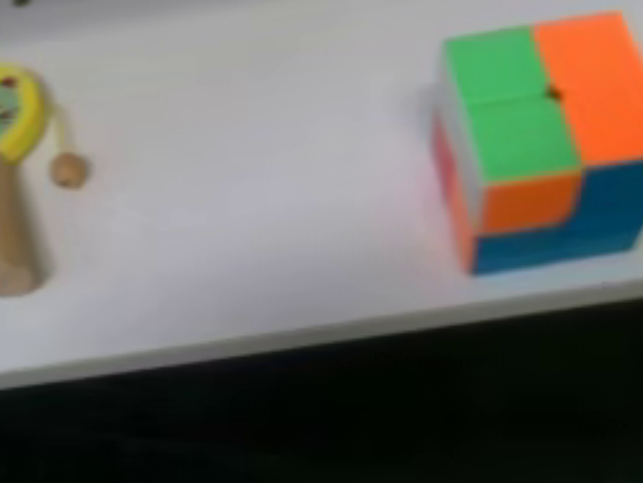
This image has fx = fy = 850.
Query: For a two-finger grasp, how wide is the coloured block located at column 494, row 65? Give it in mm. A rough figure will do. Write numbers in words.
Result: Twenty-four millimetres
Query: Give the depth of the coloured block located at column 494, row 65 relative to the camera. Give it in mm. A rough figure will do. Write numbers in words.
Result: Two hundred thirty-four millimetres
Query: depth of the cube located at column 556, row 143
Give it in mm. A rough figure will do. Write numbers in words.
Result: Two hundred eighteen millimetres
